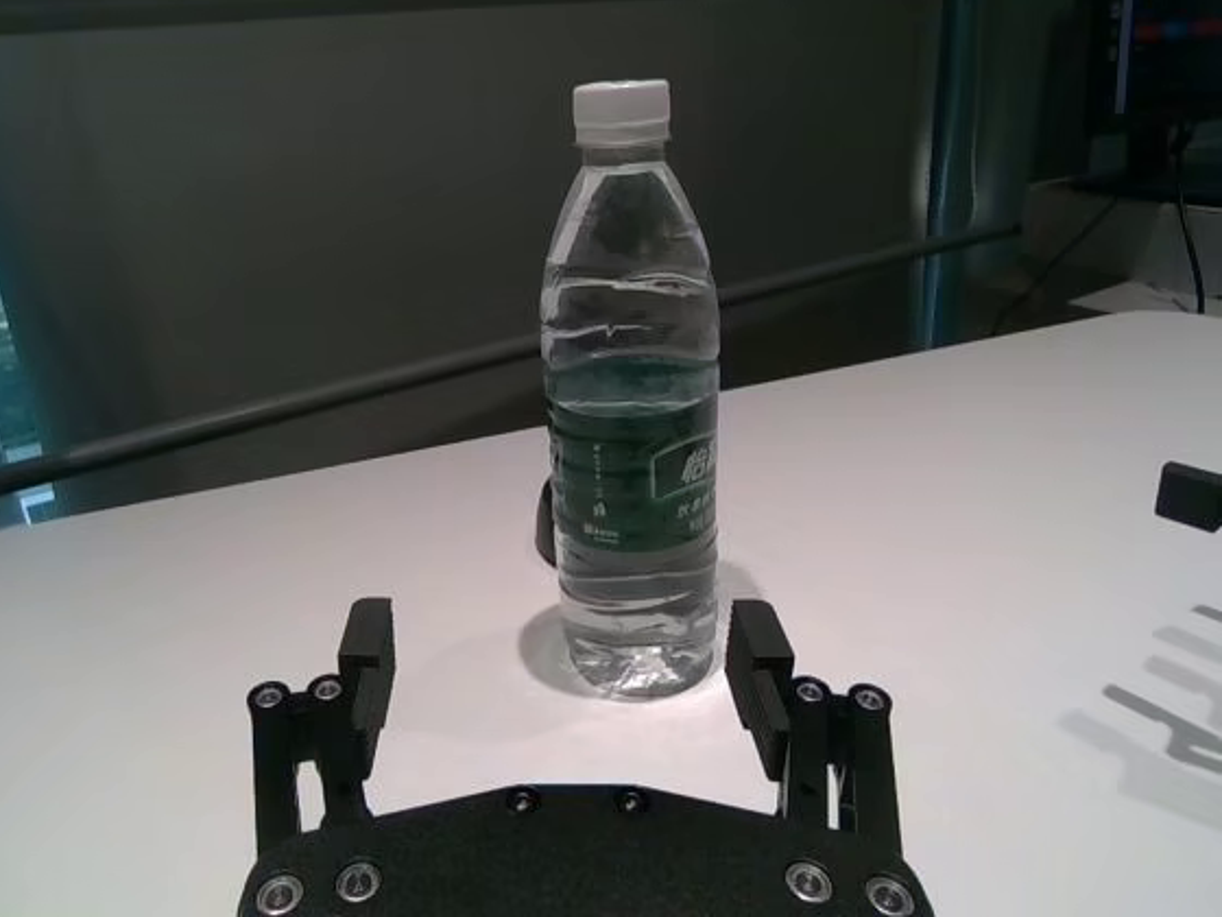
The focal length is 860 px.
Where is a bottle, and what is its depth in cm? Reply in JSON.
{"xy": [633, 394], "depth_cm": 28.5}
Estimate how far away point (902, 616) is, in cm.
36.0
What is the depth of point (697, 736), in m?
0.307
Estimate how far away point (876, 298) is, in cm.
113.1
